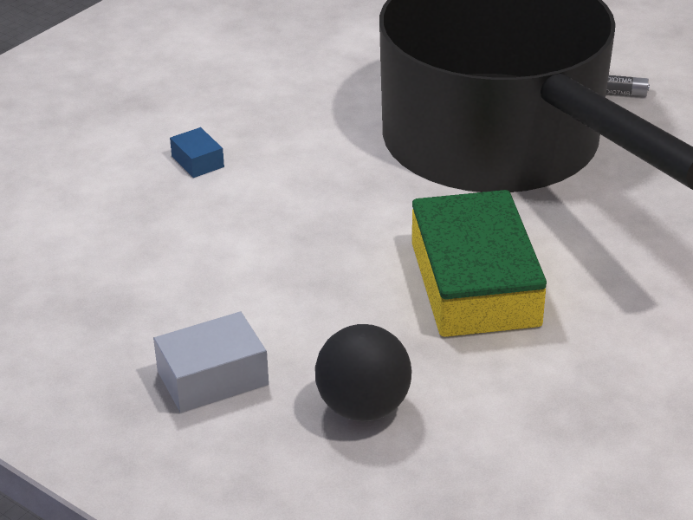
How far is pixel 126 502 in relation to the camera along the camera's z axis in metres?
0.81

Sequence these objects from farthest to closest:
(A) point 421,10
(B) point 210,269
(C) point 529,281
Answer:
(A) point 421,10 > (B) point 210,269 > (C) point 529,281

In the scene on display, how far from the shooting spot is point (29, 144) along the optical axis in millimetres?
1102

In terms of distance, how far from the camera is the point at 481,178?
1036mm

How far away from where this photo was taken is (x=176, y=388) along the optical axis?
857 millimetres

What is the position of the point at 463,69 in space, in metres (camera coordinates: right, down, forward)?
(0.093, -0.152, 1.164)

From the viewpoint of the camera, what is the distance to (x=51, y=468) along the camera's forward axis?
831 millimetres

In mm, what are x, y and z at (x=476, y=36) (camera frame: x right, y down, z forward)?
(103, -176, 1149)

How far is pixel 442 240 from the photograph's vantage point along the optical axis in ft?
3.07

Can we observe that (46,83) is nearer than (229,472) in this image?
No

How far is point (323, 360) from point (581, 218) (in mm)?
268

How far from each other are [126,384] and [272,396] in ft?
0.30

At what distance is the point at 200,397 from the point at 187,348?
0.03m

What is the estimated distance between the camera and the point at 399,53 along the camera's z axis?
3.327 feet

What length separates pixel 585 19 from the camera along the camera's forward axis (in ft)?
3.59

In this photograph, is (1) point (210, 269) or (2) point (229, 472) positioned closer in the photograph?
(2) point (229, 472)

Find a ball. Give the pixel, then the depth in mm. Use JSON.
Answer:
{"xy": [363, 373], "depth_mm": 822}

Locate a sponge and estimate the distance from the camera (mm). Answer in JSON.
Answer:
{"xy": [477, 263], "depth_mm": 916}

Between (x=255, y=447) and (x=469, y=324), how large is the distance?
16.3 cm
